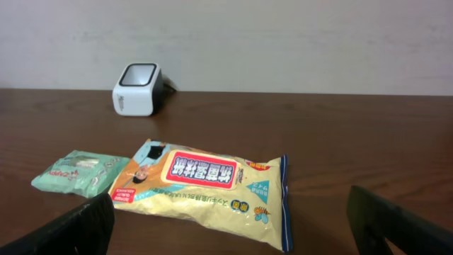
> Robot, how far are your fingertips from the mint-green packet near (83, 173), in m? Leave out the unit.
0.283
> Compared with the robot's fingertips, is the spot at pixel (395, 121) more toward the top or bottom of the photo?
top
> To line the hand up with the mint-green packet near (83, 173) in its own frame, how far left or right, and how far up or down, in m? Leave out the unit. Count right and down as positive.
-0.189, 0.112
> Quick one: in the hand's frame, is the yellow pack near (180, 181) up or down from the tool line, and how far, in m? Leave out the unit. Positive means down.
0.101
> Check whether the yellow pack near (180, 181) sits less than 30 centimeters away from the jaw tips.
yes
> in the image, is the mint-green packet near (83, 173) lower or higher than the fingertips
higher
